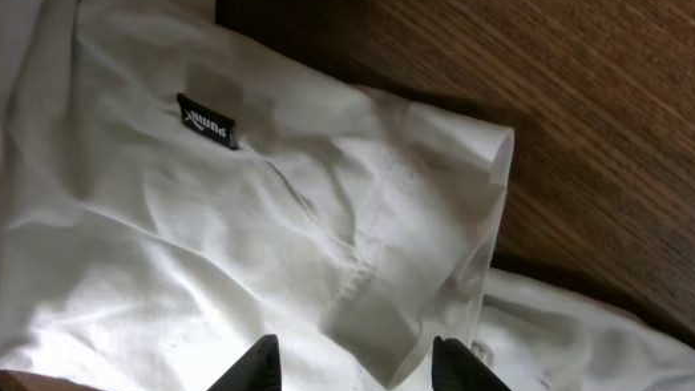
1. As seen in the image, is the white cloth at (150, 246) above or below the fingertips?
In the image, the white cloth at (150, 246) is above the fingertips.
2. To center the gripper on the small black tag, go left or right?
Relative to the gripper, the small black tag is on the left.
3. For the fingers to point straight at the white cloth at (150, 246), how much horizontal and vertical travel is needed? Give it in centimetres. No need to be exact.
Lining the jaws up with the white cloth at (150, 246) requires a translation of 7 centimetres left and 0 centimetres up.
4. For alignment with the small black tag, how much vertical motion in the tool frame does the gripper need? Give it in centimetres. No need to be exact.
The up/down offset of the small black tag from the tool axis, in the tool frame, is 4 centimetres up.
